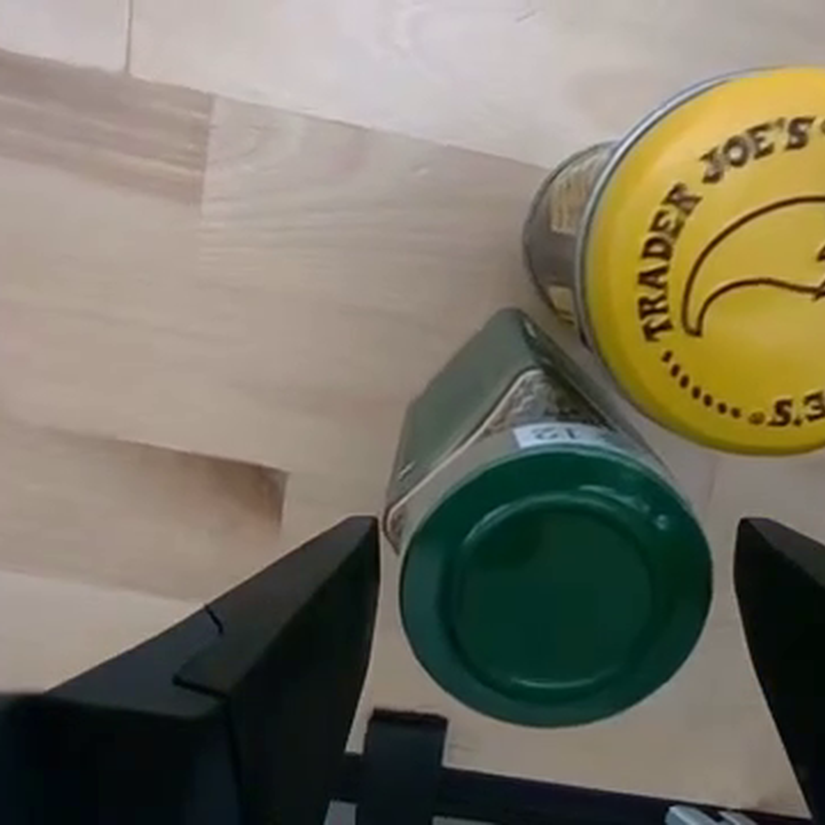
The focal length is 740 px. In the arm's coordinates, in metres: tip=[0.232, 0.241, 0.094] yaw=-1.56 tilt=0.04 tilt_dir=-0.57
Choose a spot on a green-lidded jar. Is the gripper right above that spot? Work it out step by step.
Green-lidded jar: pixel (555, 583)
Going straight down, the gripper lands at: (556, 542)
Gap right in the image ≈ -0.001 m
Gap up in the image ≈ -0.002 m
Image right, in the arm's axes = (cos(yaw), sin(yaw)) = (cos(-1.56), sin(-1.56)) = (0.011, -1.000)
Image up, in the arm's axes = (-sin(yaw), cos(yaw)) = (1.000, 0.011)
Move = gap right * image right + gap up * image up = -0.001 * (0.011, -1.000) + (-0.002) * (1.000, 0.011) = (-0.002, 0.001) m
Target = tip + move = (0.232, 0.241) + (-0.002, 0.001) = (0.230, 0.242) m
Distance to move = sqrt((-0.002)^2 + 0.001^2) = 0.002 m
Lined up (within 0.02 m)? 0.002 < 0.02, so yes
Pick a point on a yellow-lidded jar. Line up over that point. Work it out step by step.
Yellow-lidded jar: pixel (775, 253)
Going straight down, the gripper lands at: (556, 542)
Gap right in the image ≈ 0.025 m
Gap up in the image ≈ 0.042 m
Image right, in the arm's axes = (cos(yaw), sin(yaw)) = (cos(-1.56), sin(-1.56)) = (0.011, -1.000)
Image up, in the arm's axes = (-sin(yaw), cos(yaw)) = (1.000, 0.011)
Move = gap right * image right + gap up * image up = 0.025 * (0.011, -1.000) + 0.042 * (1.000, 0.011) = (0.042, -0.025) m
Target = tip + move = (0.232, 0.241) + (0.042, -0.025) = (0.274, 0.216) m
Distance to move = sqrt(0.042^2 + (-0.025)^2) = 0.049 m
Lined up before the move (within 0.02 m)? 0.049 >= 0.02, so no
